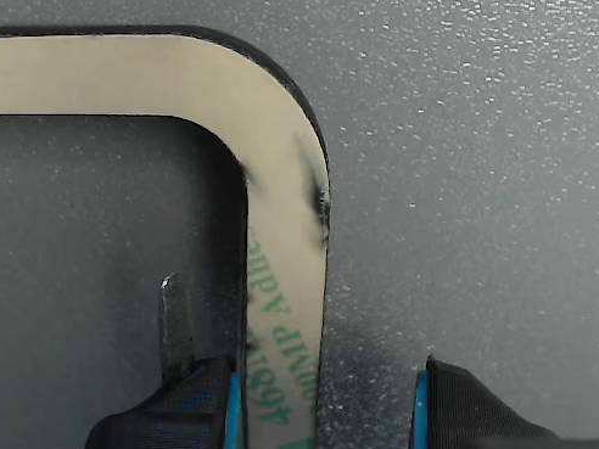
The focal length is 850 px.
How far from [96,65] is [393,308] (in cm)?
6.9

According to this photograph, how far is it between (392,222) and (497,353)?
0.110 ft

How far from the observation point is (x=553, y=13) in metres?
0.13

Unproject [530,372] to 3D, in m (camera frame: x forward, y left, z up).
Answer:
(0.153, -0.044, -0.028)

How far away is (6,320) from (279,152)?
74 millimetres

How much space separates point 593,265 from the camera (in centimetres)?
14.4

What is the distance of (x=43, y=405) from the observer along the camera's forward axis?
161 mm

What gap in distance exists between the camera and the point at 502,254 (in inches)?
5.65

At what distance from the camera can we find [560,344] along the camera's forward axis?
150 millimetres

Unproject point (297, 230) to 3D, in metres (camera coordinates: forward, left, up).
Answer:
(0.117, 0.000, -0.001)

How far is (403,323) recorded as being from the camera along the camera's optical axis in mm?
149

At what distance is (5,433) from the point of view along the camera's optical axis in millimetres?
165

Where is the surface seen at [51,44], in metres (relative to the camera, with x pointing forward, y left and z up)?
(0.107, 0.034, 0.024)

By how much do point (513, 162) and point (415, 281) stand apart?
0.03m

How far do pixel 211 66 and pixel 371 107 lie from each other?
35mm

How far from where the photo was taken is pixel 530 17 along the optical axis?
0.13 m

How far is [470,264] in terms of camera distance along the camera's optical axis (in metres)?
0.14
